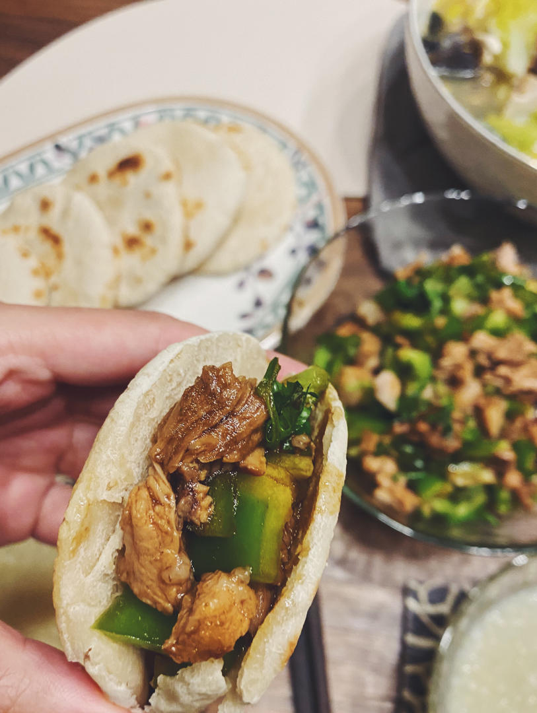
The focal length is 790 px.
- narrower than 40 millimeters, the chopped meat at pixel (152, 540)? (yes/no)
- Yes
- how long is the thing, the cilantro leaf at pixel (285, 408)
Report lengths in mm.
- 28 millimeters
- How long would a straight line from the cilantro leaf at pixel (285, 408) to the chopped meat at pixel (152, 540) be (mm)?
- 56 millimeters
- Width of the cilantro leaf at pixel (285, 408) please. Report lengths in mm.
- 14 millimeters
